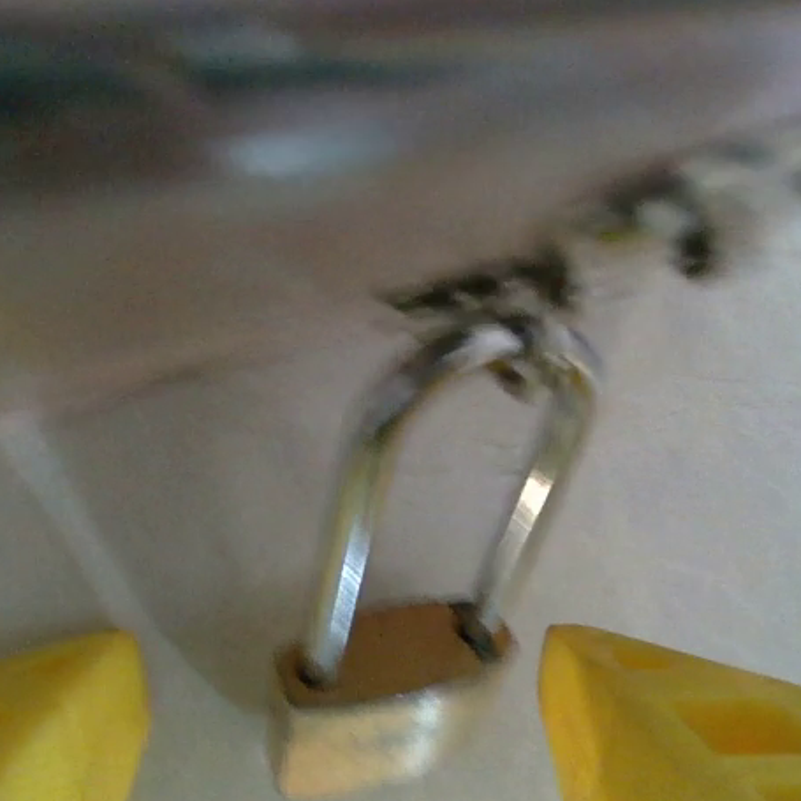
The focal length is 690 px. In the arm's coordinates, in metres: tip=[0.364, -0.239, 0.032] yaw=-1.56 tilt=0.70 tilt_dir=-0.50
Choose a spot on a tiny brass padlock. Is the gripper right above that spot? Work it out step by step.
Tiny brass padlock: at (382, 690)
Going straight down, the gripper lands at: (337, 665)
Gap right in the image ≈ 0.000 m
Gap up in the image ≈ 0.000 m
Image right, in the arm's axes = (cos(yaw), sin(yaw)) = (cos(-1.56), sin(-1.56)) = (0.011, -1.000)
Image up, in the arm's axes = (-sin(yaw), cos(yaw)) = (1.000, 0.011)
Move = gap right × image right + gap up × image up = 0.000 × (0.011, -1.000) + 0.000 × (1.000, 0.011) = (0.000, 0.000) m
Target = tip + move = (0.364, -0.239) + (0.000, 0.000) = (0.364, -0.239) m
Distance to move = √(0.000² + 0.000²) = 0.000 m
Lined up (within 0.02 m)? 0.000 < 0.02, so yes
